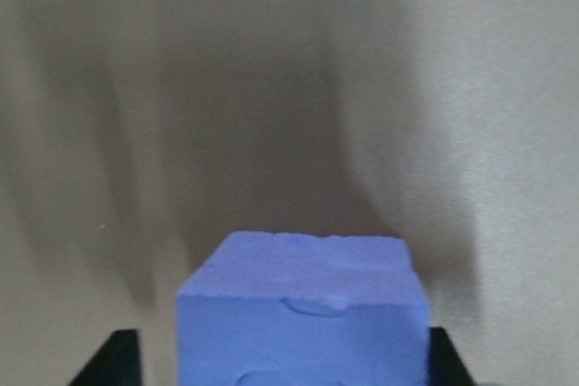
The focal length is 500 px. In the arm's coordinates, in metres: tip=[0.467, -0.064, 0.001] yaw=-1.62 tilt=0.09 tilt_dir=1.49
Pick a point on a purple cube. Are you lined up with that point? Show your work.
Purple cube: at (301, 350)
Spot straight below the gripper: (281, 339)
Gap right in the image ≈ 0.013 m
Gap up in the image ≈ 0.024 m, ignoring height (the point only appears below the landing spot because of the viewpoint)
Image right, in the arm's axes = (cos(yaw), sin(yaw)) = (cos(-1.62), sin(-1.62)) = (-0.049, -0.999)
Image up, in the arm's axes = (-sin(yaw), cos(yaw)) = (0.999, -0.049)
Move = gap right · image right + gap up · image up = 0.013 · (-0.049, -0.999) + 0.024 · (0.999, -0.049) = (0.023, -0.014) m
New position = tip + move = (0.467, -0.064) + (0.023, -0.014) = (0.490, -0.078) m
Length of the move = √(0.023² + (-0.014)²) = 0.027 m
Lined up (within 0.02 m)? 0.027 ≥ 0.02, so no
